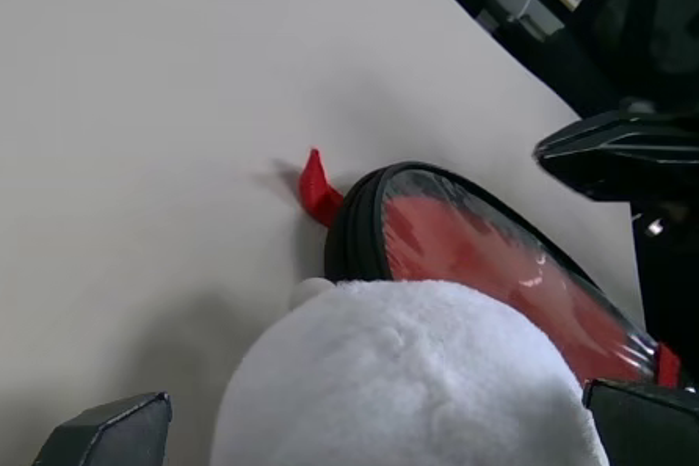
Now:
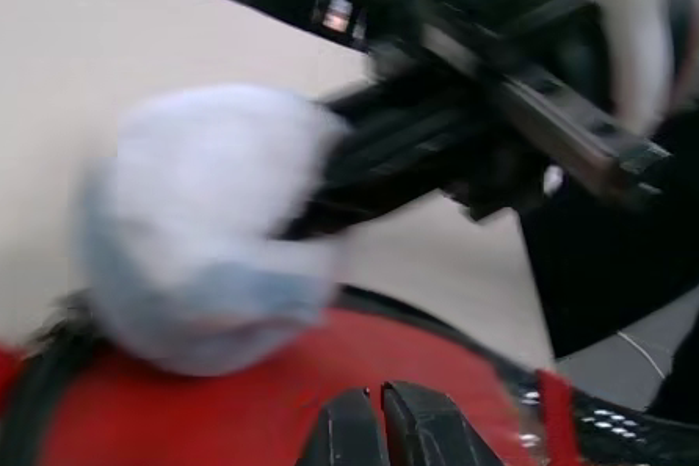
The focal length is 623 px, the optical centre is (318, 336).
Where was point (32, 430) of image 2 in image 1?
[366, 223]
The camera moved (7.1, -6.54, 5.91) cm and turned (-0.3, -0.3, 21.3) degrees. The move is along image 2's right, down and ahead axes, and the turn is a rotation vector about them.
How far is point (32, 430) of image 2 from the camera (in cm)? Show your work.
Same point in image 1: (366, 223)
Lens distortion: small
With the camera's turn undone = (366, 223) rotated by (0.3, 0.3, -21.3) degrees = (324, 209)
Disparity in x = 324 - 32 = 292 px
Pixels from centre = 324 - 318 = 6 px
Depth = (focal length · move right - pixels from centre · move ahead) / disparity = (623 · 7.1 - 6 · 5.91) / 292 = (4423.3 - 35.46) / 292 = 4387.84 / 292 = 15.0 cm
